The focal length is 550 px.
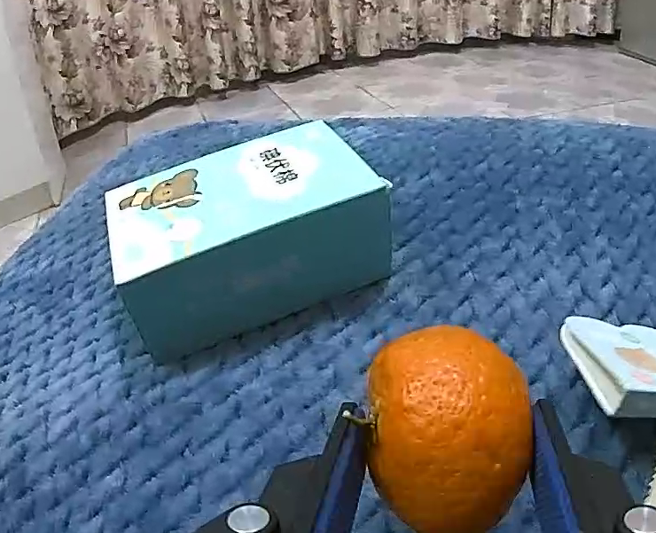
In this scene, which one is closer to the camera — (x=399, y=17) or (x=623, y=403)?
(x=623, y=403)

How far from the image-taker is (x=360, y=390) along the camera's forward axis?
184mm

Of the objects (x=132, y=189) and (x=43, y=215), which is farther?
(x=43, y=215)

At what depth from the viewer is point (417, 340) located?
0.113m

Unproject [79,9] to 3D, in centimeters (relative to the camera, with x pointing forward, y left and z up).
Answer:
(176.2, 98.8, 95.0)

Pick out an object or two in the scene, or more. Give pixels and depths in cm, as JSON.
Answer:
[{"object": "teal box", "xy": [248, 229], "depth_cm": 19.5}, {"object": "blue blanket", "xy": [534, 190], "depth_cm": 26.5}]

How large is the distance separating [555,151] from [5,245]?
153.6 centimetres

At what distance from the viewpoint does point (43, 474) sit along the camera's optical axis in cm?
17.1

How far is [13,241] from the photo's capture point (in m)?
1.392

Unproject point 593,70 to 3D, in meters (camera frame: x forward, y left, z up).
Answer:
(2.091, -1.125, 0.881)

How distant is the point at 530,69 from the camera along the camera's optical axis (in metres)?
2.124

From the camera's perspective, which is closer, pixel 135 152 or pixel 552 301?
pixel 552 301

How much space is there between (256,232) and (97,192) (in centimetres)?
20.3

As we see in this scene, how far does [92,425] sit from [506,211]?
207 mm

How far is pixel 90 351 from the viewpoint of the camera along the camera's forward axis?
0.724 feet

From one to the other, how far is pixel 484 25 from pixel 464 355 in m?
2.647

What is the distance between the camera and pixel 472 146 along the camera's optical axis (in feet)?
1.010

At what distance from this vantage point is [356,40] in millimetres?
2236
